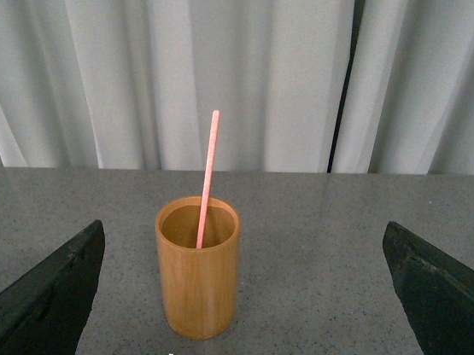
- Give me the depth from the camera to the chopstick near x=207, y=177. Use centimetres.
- I'd estimate 35.1 centimetres.
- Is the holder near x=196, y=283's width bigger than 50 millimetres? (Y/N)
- Y
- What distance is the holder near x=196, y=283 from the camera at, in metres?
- The holder near x=196, y=283 sits about 0.310 metres away.
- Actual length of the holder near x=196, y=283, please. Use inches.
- It comes to about 5.8 inches.
